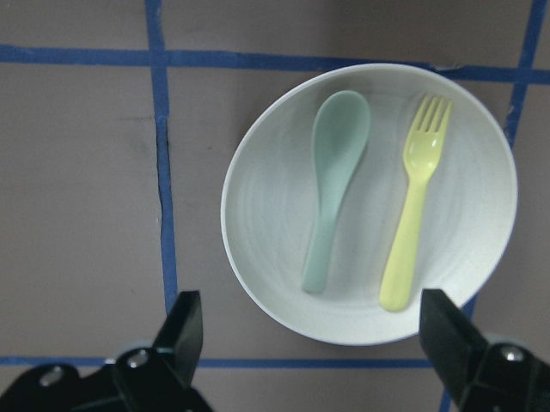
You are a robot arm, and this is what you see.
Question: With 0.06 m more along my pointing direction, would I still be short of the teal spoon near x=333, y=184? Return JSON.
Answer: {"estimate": true}

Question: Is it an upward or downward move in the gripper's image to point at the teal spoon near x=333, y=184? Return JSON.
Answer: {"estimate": "up"}

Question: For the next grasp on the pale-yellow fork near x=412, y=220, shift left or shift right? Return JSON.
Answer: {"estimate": "right"}

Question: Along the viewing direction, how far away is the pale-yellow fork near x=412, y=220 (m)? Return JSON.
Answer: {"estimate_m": 0.286}

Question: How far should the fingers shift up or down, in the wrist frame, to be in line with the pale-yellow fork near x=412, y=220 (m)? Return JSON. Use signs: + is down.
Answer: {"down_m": -0.001}

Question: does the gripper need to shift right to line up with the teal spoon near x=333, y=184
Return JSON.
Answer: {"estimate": true}

